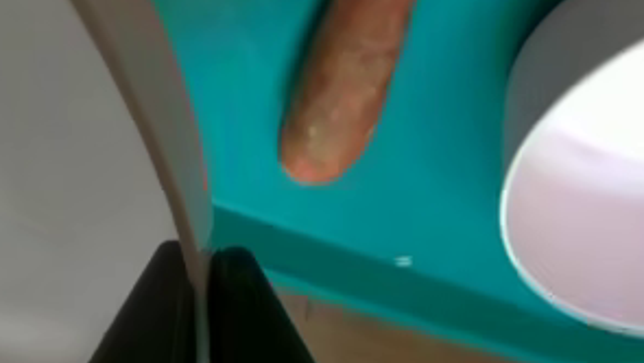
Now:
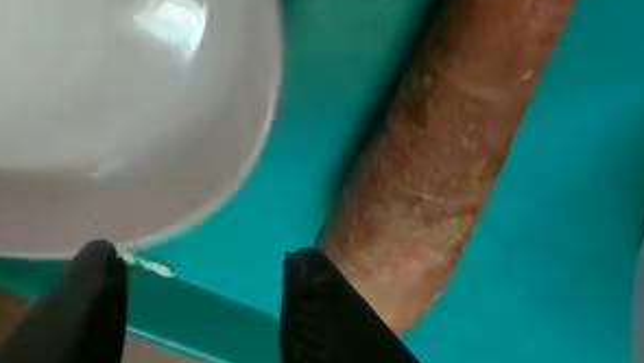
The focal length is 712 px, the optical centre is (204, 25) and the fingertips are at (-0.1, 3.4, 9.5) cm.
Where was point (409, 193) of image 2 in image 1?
[352, 42]
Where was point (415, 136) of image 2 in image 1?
[354, 0]
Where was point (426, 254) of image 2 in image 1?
[364, 89]
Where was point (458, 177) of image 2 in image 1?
[383, 25]
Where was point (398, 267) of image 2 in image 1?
[345, 105]
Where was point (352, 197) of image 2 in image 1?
[310, 62]
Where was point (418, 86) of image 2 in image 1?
out of view
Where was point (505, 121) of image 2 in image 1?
out of view
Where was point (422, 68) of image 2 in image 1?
out of view
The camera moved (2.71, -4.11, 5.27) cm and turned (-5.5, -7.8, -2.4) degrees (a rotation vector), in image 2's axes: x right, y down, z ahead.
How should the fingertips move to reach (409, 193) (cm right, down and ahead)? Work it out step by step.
Match in image 1: (352, 42)
Lens distortion: small
With the camera's turn undone = (352, 42) rotated by (5.5, 7.8, 2.4) degrees = (458, -19)
Disparity in y = -19 - 193 = -212 px
Pixels from centre = -19 - 25 = -44 px
Depth = (focal length * move down - pixels from centre * move ahead) / disparity = (712 * (-4.11) - (-44) * 5.27) / (-212) = (-2926.32 - (-231.88)) / (-212) = -2694.44 / (-212) = 12.7 cm
Right of the camera = (x - centre x) * depth / focal length = (409 - 204) * 12.7 / 712 = 3.7 cm
Down from the camera = (y - centre y) * depth / focal length = (193 - 25) * 12.7 / 712 = 3.0 cm
Offset = (right, down, depth) - fingertips = (3.7, 3.0, 12.7) - (-0.1, 3.4, 9.5) = (3.8, -0.4, 3.2) cm
Between the fingers? no
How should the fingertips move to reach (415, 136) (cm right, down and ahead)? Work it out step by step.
Match in image 1: (354, 0)
Lens distortion: small
With the camera's turn undone = (354, 0) rotated by (5.5, 7.8, 2.4) degrees = (463, -63)
Disparity in y = -63 - 136 = -199 px
Pixels from centre = -63 - 25 = -88 px
Depth = (focal length * move down - pixels from centre * move ahead) / disparity = (712 * (-4.11) - (-88) * 5.27) / (-199) = (-2926.32 - (-463.76)) / (-199) = -2462.56 / (-199) = 12.4 cm
Right of the camera = (x - centre x) * depth / focal length = (415 - 204) * 12.4 / 712 = 3.7 cm
Down from the camera = (y - centre y) * depth / focal length = (136 - 25) * 12.4 / 712 = 1.9 cm
Offset = (right, down, depth) - fingertips = (3.7, 1.9, 12.4) - (-0.1, 3.4, 9.5) = (3.8, -1.5, 2.9) cm
Between the fingers? no
